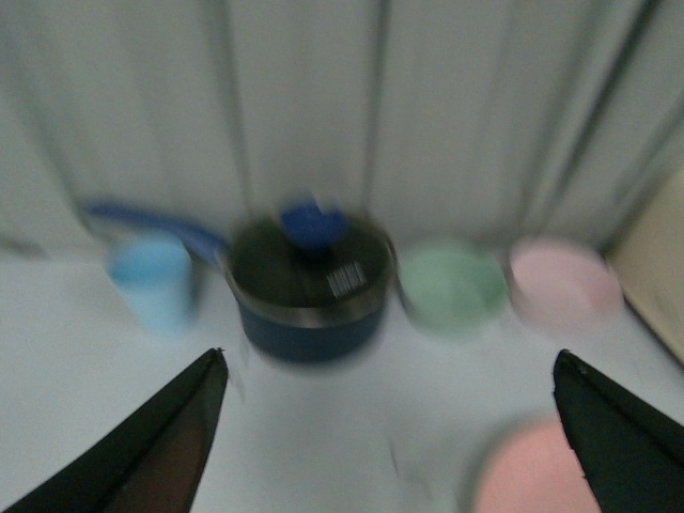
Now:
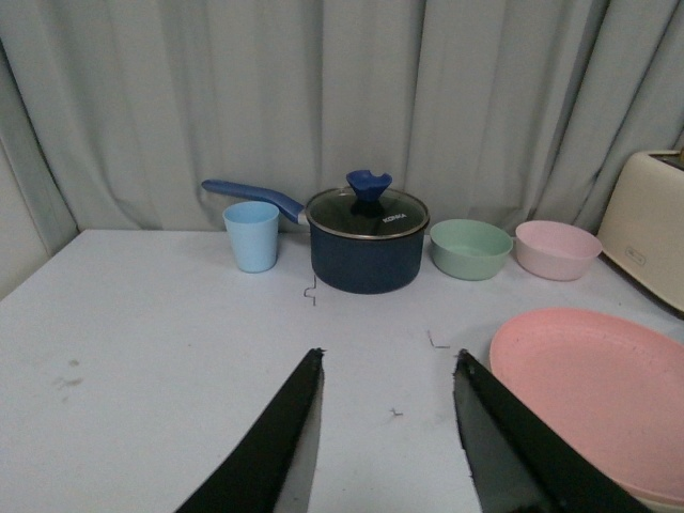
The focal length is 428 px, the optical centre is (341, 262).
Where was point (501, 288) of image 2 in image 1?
[491, 352]
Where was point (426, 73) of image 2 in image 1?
[398, 56]
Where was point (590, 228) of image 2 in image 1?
[603, 250]
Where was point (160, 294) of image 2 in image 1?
[21, 381]
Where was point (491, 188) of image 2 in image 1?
[482, 206]
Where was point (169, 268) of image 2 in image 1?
[42, 328]
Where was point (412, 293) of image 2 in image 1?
[371, 367]
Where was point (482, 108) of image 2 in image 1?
[479, 108]
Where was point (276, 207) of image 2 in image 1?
[184, 247]
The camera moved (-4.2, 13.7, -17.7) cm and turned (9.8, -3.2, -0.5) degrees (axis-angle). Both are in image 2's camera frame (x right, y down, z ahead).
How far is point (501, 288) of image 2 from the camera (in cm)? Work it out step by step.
Same point in image 1: (491, 352)
Lens distortion: small
With the camera's turn undone = (491, 352) rotated by (-9.8, 3.2, 0.5) degrees = (526, 437)
Parallax in y = 437 - 288 = 149 px
Pixels from centre = 437 - 262 = 175 px
Depth = (focal length × move down - pixels from centre × move ahead) / parallax = (428 × 13.7 - 175 × (-17.7)) / 149 = (5863.6 - (-3097.5)) / 149 = 8961.1 / 149 = 60.1 cm
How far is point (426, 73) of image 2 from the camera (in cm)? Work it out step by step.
Same point in image 1: (398, 56)
Lens distortion: small
With the camera's turn undone = (398, 56) rotated by (-9.8, 3.2, 0.5) degrees = (420, 139)
Parallax in y = 139 - 73 = 66 px
Pixels from centre = 139 - 262 = -123 px
Depth = (focal length × move down - pixels from centre × move ahead) / parallax = (428 × 13.7 - (-123) × (-17.7)) / 66 = (5863.6 - 2177.1) / 66 = 3686.5 / 66 = 55.9 cm
